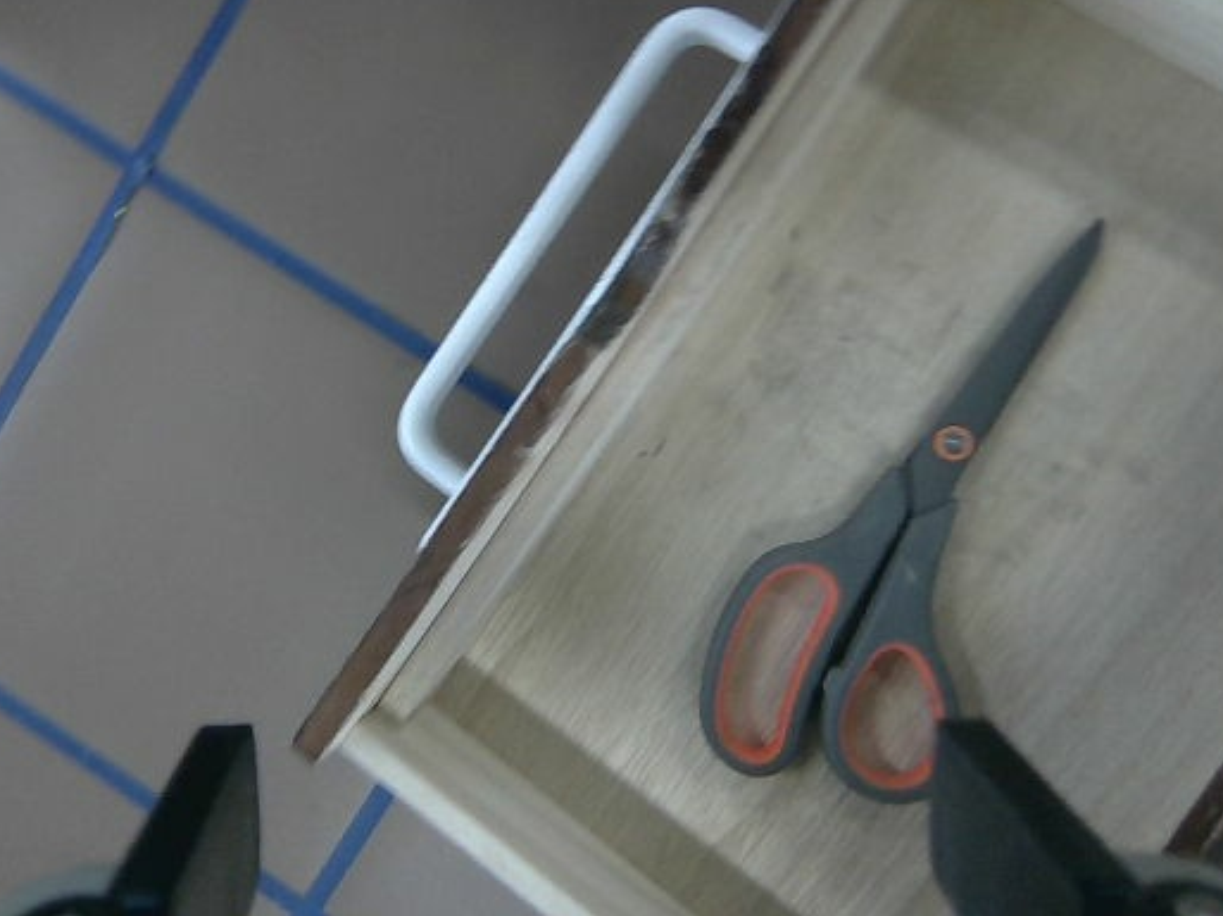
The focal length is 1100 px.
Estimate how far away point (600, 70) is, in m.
0.473
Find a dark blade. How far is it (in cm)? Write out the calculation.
Position in the image: (936, 465)
Edges: (911, 505), (1076, 240)
Apparent size = sqrt((1076 - 911)^2 + (505 - 240)^2) = 312 px
Real size ≈ 9.6 cm
Depth = focal length * real size / apparent size = 1100 * 9.6 / 312 = 33.8 cm
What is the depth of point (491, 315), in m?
0.338
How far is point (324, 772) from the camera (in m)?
0.487
